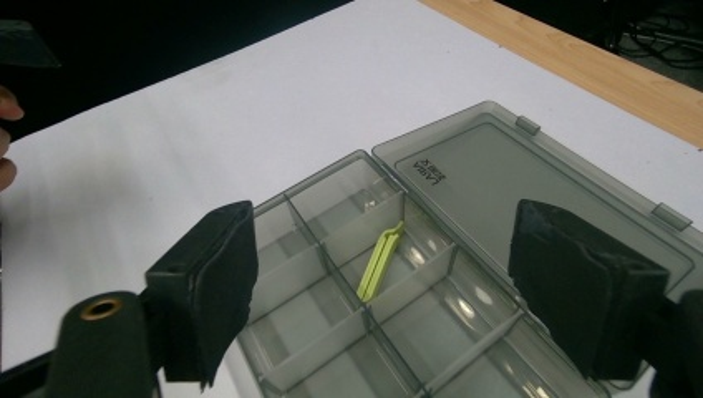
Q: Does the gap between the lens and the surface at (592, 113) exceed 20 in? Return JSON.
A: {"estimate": false}
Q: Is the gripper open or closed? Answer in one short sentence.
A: The gripper is open.
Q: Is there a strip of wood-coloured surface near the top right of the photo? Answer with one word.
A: Yes
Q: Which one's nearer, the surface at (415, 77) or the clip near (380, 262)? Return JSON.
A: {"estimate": "clip near (380, 262)"}
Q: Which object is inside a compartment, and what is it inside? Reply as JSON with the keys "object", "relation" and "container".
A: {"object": "yellow-green clip-like strip", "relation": "in", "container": "grey translucent divided box"}
